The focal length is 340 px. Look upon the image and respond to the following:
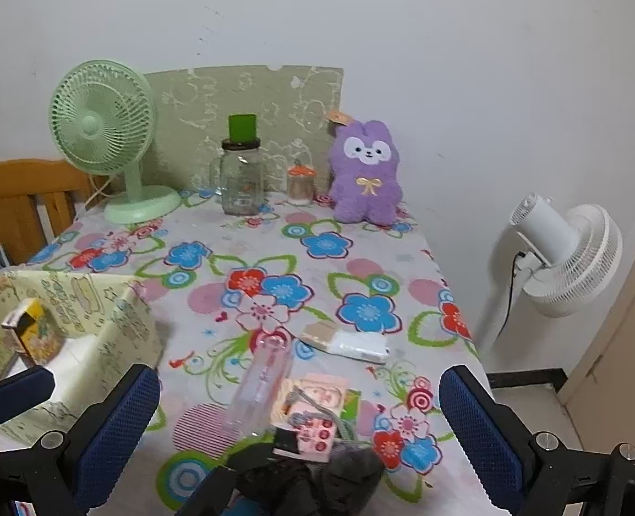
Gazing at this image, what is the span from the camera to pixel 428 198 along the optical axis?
758 mm

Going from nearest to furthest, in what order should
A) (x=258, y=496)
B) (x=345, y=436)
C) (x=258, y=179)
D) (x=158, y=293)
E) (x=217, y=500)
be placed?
(x=217, y=500)
(x=258, y=496)
(x=345, y=436)
(x=158, y=293)
(x=258, y=179)

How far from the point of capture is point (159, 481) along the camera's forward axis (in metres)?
0.204

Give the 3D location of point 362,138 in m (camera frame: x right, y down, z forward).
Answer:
(0.089, -0.233, 0.632)

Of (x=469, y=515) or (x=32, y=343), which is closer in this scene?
(x=469, y=515)

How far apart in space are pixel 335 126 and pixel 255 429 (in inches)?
23.88

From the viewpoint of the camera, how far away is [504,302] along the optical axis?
745 mm

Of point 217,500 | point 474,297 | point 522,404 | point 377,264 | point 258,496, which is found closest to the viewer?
point 217,500

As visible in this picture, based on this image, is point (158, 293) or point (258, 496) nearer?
point (258, 496)

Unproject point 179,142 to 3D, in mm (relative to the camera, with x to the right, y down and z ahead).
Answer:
(-309, -265, 693)

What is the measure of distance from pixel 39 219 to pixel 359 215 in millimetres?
920

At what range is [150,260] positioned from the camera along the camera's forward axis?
48.1 centimetres

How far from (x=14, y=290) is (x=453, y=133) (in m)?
0.829

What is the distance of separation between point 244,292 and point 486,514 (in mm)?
366

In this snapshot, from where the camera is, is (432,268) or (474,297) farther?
(474,297)

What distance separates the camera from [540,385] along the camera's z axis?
3.792ft

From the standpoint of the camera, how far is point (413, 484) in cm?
22.1

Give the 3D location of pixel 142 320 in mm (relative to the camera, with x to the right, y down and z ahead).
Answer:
(-160, 57, 277)

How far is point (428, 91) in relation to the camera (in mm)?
635

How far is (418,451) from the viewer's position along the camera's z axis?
248 millimetres

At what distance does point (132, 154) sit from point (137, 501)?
530mm

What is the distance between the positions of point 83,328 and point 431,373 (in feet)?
1.221

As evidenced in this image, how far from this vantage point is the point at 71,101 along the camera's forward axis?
16.39 inches
